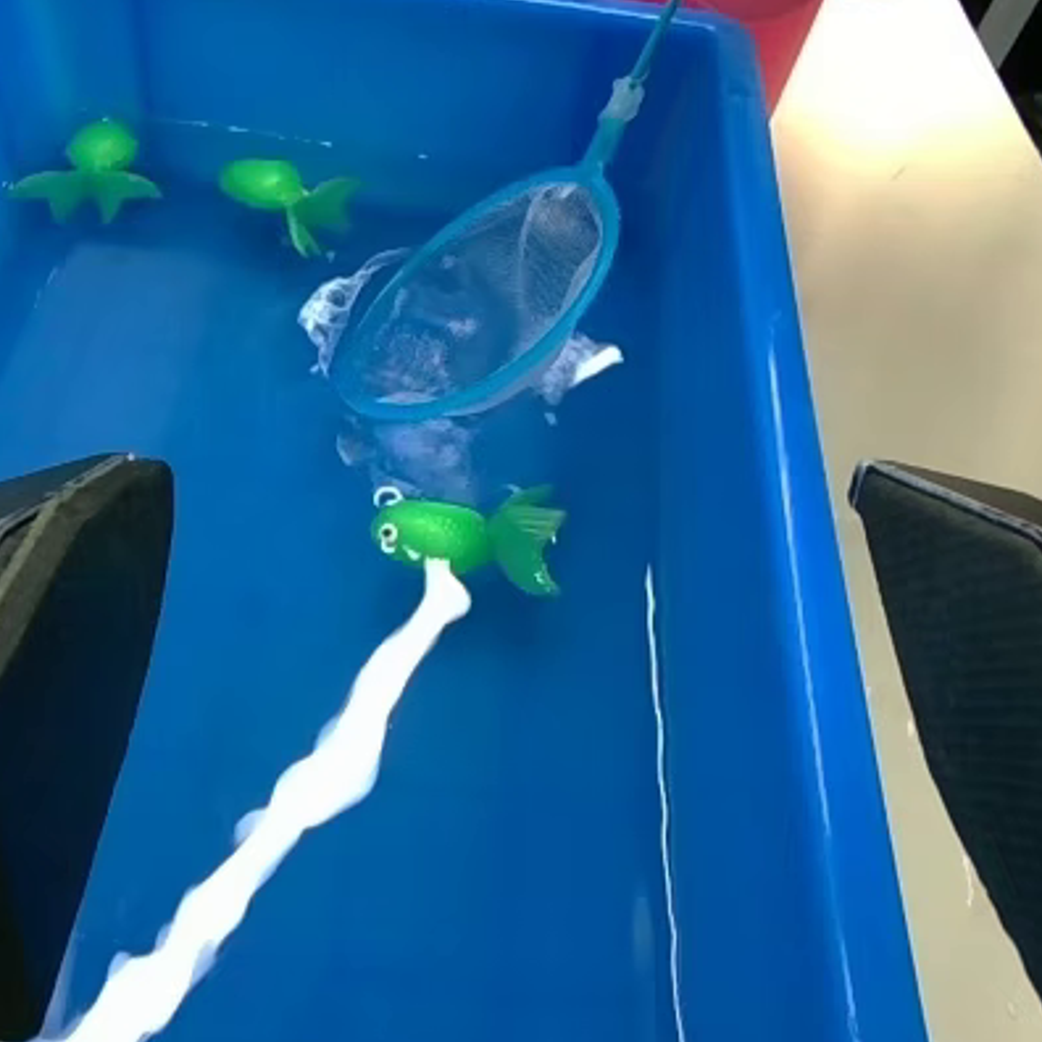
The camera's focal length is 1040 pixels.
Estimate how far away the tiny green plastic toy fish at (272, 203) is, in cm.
26.6
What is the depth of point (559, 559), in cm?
20.2
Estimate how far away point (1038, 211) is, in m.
0.352
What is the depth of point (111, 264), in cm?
24.8
